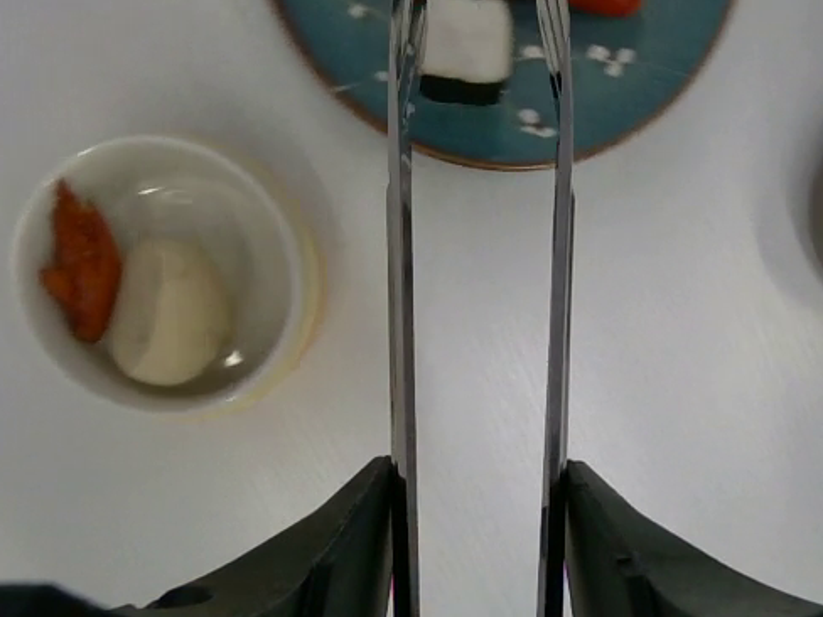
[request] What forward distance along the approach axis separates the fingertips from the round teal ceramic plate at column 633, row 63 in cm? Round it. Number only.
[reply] 23
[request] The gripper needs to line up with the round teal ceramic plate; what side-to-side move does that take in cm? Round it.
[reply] 7 to the right
